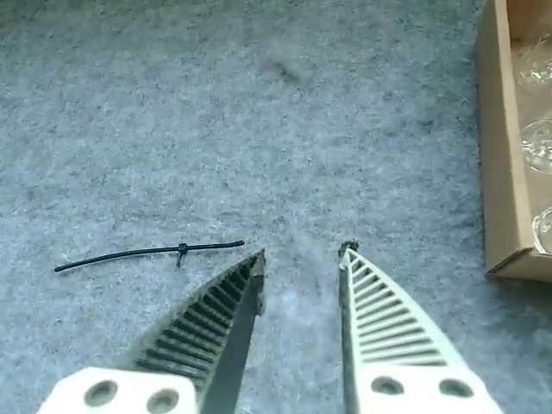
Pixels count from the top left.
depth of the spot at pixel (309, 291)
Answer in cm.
19.7 cm
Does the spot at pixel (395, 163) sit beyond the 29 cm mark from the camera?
nope
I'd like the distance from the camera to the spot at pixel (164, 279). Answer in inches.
8.3 in
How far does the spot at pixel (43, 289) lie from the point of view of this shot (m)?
0.221 m
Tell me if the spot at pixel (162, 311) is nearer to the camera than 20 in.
yep
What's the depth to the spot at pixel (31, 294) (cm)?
22.1 cm
